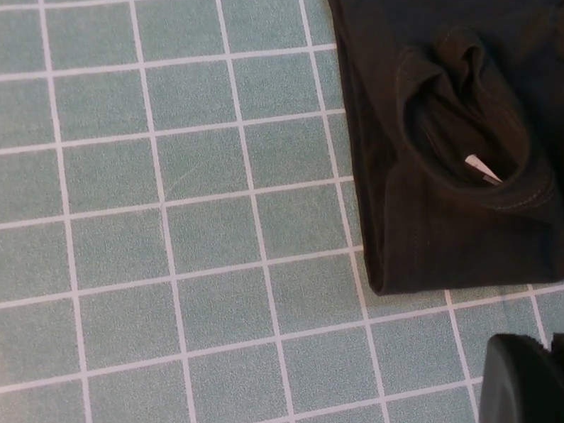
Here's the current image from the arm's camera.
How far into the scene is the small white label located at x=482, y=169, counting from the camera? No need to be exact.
35 centimetres.
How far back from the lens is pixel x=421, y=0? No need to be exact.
38 centimetres.
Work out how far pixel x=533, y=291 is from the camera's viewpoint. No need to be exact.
35 centimetres.
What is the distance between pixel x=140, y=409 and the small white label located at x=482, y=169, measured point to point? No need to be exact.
22 centimetres.
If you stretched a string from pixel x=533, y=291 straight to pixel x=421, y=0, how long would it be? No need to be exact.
18 centimetres.
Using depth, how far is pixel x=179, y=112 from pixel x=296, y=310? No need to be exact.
13 centimetres.
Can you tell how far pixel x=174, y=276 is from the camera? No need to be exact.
33 centimetres.
